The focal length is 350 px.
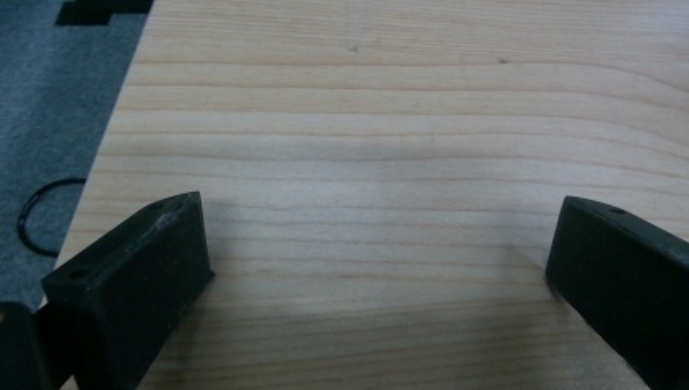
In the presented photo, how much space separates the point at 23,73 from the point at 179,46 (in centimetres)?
109.5

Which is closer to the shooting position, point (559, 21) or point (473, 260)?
point (473, 260)

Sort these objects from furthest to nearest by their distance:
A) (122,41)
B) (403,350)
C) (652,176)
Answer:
(122,41) → (652,176) → (403,350)

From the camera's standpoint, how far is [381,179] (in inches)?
4.31

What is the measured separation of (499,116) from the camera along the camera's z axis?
120 millimetres

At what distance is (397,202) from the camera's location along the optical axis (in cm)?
10.6

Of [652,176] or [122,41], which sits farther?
[122,41]

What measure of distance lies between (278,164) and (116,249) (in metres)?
0.057

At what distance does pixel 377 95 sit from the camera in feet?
0.405

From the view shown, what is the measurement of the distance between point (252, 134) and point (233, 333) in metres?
0.061

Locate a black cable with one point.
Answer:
[20, 225]

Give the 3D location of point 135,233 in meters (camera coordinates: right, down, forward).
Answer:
(-0.039, 0.007, 0.066)

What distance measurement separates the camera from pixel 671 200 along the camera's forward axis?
106 millimetres

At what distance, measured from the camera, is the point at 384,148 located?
11.4cm

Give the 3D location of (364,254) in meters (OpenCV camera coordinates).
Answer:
(0.006, 0.017, 0.100)

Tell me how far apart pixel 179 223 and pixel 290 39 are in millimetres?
90

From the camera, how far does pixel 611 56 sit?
0.425 ft

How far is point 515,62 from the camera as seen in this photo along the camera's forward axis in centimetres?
13.0
